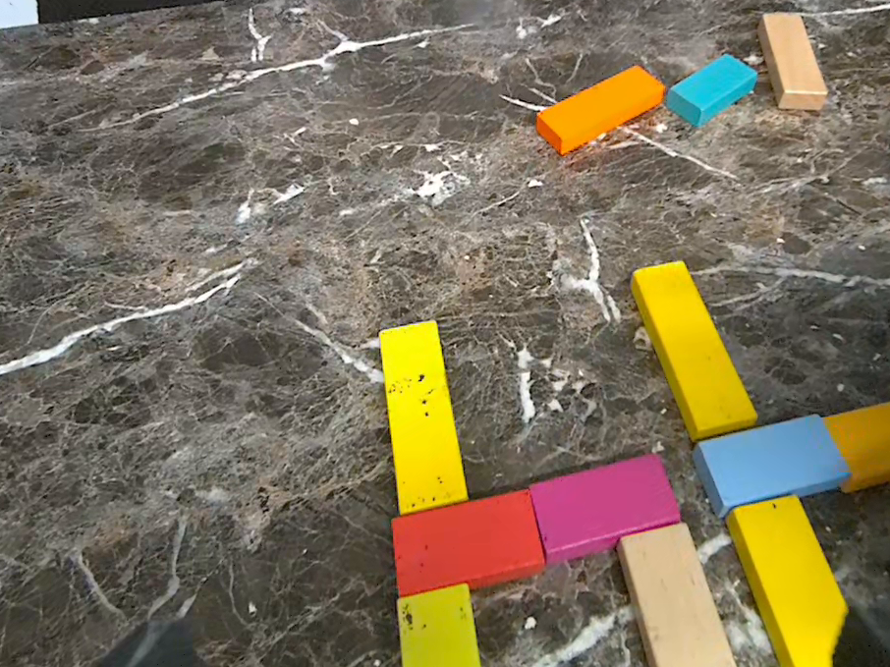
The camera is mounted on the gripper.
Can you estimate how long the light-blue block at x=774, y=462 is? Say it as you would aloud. six centimetres
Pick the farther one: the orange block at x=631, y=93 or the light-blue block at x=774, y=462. the orange block
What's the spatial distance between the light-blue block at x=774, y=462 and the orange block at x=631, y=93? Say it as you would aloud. twenty-five centimetres
